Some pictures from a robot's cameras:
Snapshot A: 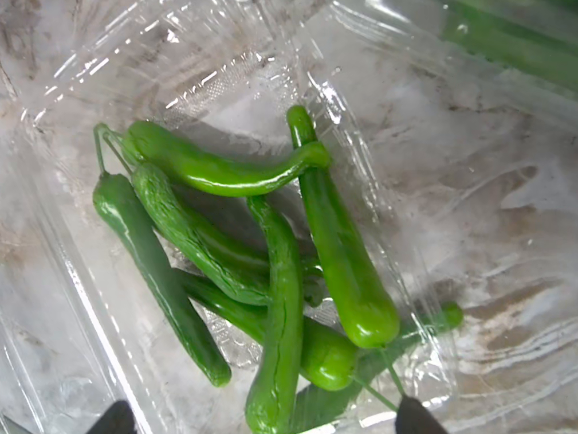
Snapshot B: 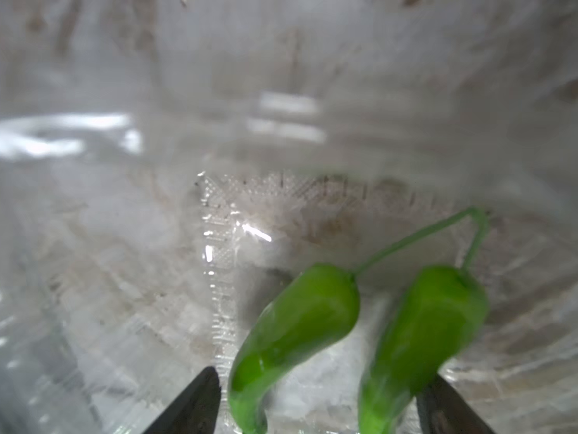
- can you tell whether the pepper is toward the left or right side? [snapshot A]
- left
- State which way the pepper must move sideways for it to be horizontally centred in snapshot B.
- left
